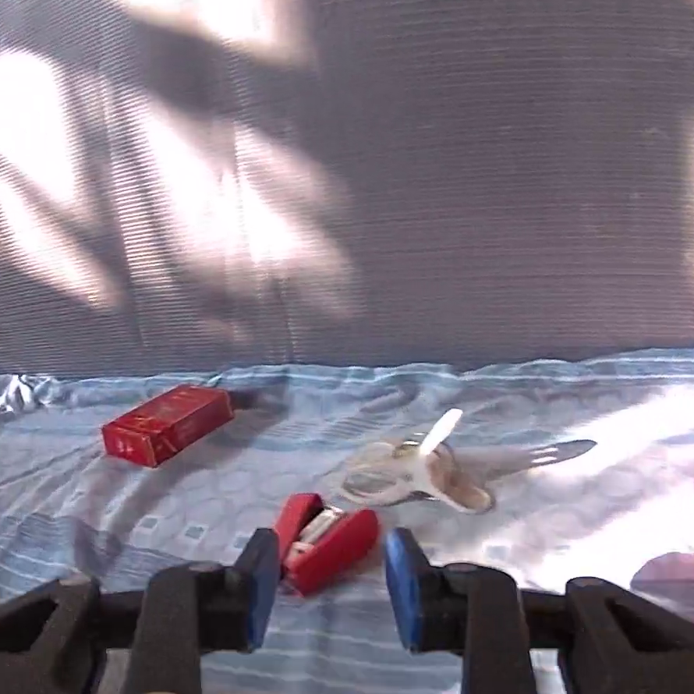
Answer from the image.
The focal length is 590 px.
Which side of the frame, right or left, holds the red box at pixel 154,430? Left
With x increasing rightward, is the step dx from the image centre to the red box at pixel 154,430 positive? No
